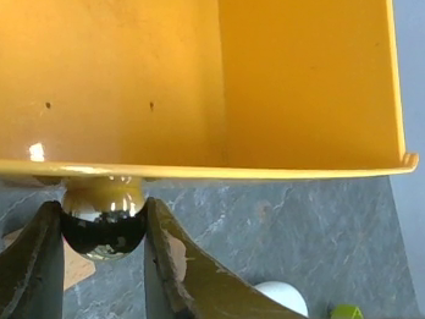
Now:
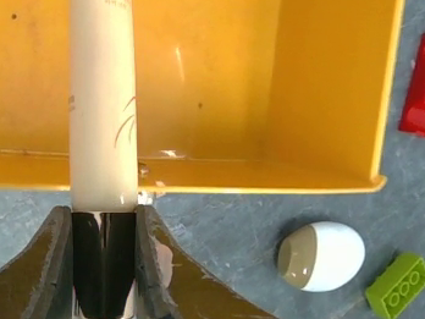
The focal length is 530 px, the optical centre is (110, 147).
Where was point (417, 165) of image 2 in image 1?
[328, 209]
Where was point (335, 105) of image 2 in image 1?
[325, 84]
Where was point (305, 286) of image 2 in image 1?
out of view
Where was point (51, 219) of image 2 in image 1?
on the gripper
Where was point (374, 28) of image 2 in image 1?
out of view
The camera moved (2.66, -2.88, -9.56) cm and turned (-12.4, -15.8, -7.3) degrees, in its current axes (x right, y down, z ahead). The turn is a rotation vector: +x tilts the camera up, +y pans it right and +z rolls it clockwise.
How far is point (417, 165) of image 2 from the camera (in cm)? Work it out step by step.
Same point in image 1: (328, 209)
Lens distortion: small
Corrected for the turn = (328, 209) rotated by (12.4, 15.8, 7.3) degrees = (519, 136)
Parallax in x = 519 − 417 = 102 px
Pixels from centre = 519 − 110 = 409 px
Depth = (focal length × move right − pixels from centre × move ahead) ÷ parallax = (530 × 2.66 − 409 × (-9.56)) ÷ 102 = (1409.8 − (-3910.04)) ÷ 102 = 5319.84 ÷ 102 = 52.2 cm
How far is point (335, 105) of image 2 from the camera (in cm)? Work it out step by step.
Same point in image 1: (325, 84)
Lens distortion: small
Corrected for the turn = (325, 84) rotated by (12.4, 15.8, 7.3) degrees = (557, -15)
Parallax in x = 557 − 335 = 222 px
Pixels from centre = 557 − 110 = 447 px
Depth = (focal length × move right − pixels from centre × move ahead) ÷ parallax = (530 × 2.66 − 447 × (-9.56)) ÷ 222 = (1409.8 − (-4273.32)) ÷ 222 = 5683.12 ÷ 222 = 25.6 cm
